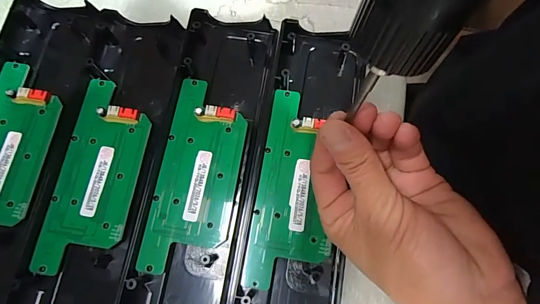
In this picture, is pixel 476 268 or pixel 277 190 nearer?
pixel 476 268

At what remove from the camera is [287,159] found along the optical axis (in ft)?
0.77

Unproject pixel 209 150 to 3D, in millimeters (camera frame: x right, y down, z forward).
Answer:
(-43, -1, 237)

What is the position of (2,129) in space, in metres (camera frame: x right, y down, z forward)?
(-0.194, -0.016, 0.241)

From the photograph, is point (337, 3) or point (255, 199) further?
point (337, 3)

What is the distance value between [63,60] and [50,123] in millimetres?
56

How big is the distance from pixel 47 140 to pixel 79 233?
0.07m

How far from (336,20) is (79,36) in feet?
0.68

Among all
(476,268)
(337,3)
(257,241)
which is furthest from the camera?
(337,3)

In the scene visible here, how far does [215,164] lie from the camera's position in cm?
23.4

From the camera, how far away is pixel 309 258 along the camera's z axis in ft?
0.71

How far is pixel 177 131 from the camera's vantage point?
0.24 m

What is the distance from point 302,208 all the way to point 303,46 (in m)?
0.13

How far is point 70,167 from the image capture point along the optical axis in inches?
9.24

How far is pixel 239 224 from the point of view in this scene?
22.8 cm

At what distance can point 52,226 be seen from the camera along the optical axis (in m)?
0.22

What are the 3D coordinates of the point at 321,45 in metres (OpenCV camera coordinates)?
(0.041, -0.084, 0.264)

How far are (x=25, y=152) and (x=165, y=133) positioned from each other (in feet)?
0.33

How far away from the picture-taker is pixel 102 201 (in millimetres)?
228

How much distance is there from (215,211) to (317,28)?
0.17m

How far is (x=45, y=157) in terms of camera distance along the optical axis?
9.28 inches

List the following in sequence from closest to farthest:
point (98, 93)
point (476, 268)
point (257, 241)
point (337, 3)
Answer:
point (476, 268), point (257, 241), point (98, 93), point (337, 3)

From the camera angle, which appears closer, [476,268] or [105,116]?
[476,268]
